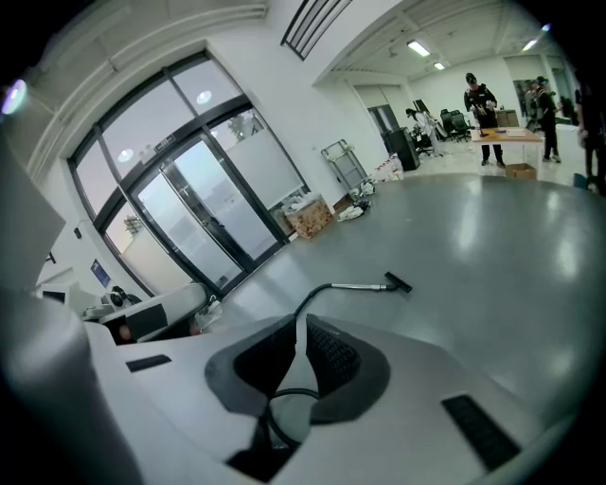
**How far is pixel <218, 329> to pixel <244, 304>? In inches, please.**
Roughly 19.8 in.

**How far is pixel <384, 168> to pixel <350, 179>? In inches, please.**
Roughly 45.2 in.

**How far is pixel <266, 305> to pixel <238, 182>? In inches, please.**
Roughly 73.4 in.

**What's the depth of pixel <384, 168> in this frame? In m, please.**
Roughly 2.761 m.

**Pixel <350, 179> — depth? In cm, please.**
244.8 cm.

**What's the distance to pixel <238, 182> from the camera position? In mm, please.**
Roughly 2044 mm.

